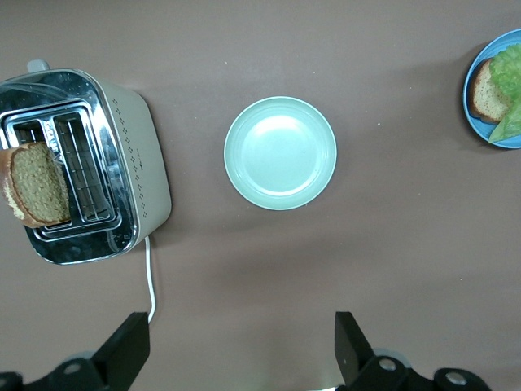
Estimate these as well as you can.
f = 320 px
The planar move that aligns the end effector with the toaster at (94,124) is 0.20 metres left and 0.14 metres up.
Depth-wise, along the approach, the toaster lies in front of the fingers by 0.24 metres.
The side-to-side move that centers the gripper on the blue plate at (279,146) is 0.04 metres right.
